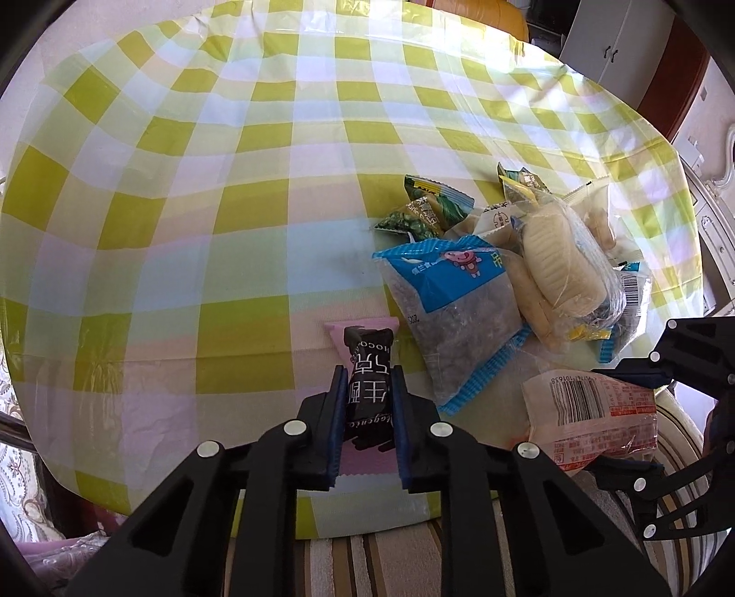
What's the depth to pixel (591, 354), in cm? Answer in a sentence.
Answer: The estimated depth of pixel (591, 354) from the camera is 16.9 cm.
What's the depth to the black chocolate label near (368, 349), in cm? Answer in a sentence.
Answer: The estimated depth of the black chocolate label near (368, 349) from the camera is 12.7 cm.
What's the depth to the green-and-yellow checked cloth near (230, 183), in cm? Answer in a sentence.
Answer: The estimated depth of the green-and-yellow checked cloth near (230, 183) from the camera is 20.4 cm.
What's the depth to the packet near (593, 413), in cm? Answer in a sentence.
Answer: The estimated depth of the packet near (593, 413) from the camera is 9.4 cm.
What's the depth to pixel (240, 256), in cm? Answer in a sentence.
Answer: The estimated depth of pixel (240, 256) from the camera is 17.2 cm.
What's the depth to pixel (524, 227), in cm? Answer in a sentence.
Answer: The estimated depth of pixel (524, 227) from the camera is 14.6 cm.
